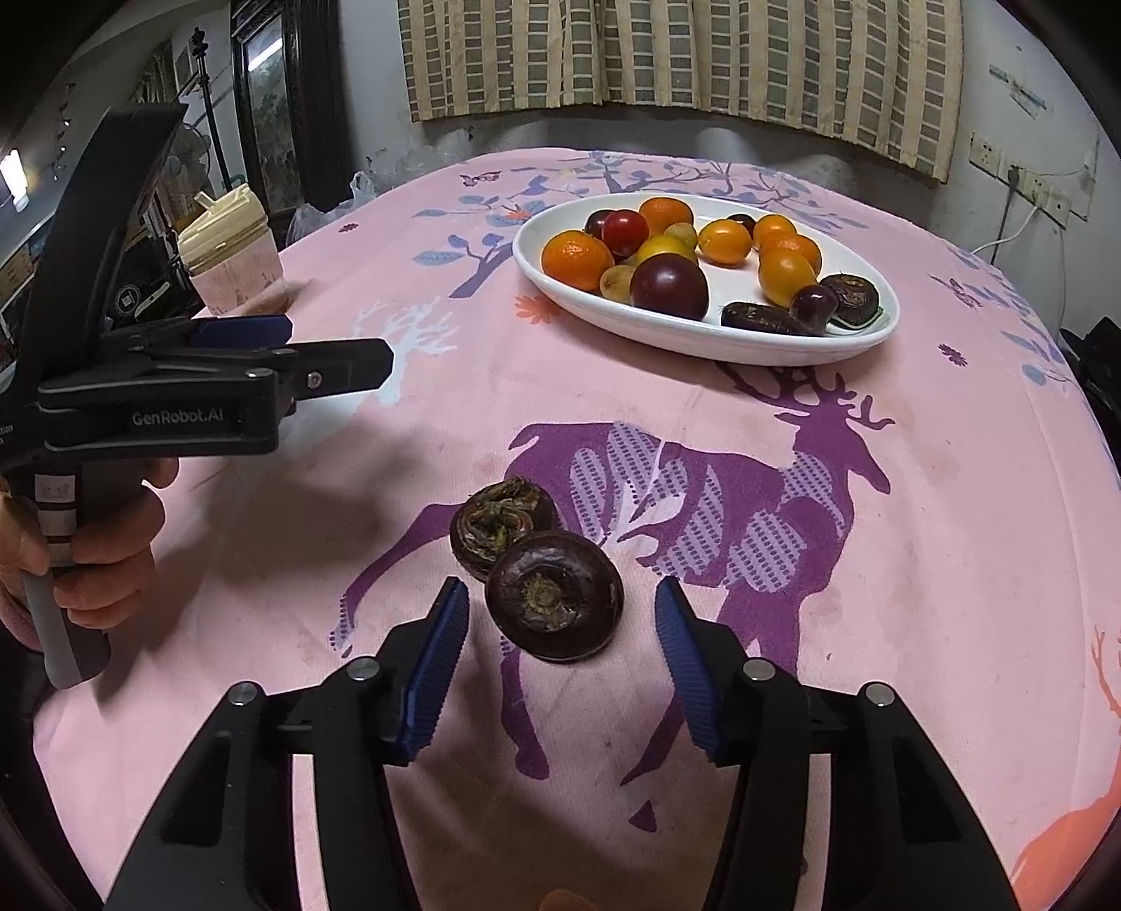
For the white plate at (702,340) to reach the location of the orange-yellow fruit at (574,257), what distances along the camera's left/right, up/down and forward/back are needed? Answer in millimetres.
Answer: 52 mm left, then 66 mm up, then 53 mm forward.
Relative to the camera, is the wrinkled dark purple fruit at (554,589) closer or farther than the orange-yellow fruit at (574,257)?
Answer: Closer.
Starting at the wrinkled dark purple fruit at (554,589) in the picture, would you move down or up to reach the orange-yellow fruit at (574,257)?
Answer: Up.
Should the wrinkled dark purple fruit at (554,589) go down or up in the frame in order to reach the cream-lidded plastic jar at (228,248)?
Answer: Up.
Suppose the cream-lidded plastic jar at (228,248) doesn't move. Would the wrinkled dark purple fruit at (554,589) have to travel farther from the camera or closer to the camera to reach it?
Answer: Farther.
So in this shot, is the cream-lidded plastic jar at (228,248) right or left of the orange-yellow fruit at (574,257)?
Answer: Left.
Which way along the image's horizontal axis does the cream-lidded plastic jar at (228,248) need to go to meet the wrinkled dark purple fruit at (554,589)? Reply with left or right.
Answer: Right.
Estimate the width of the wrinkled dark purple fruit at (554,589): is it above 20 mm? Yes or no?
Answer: Yes.
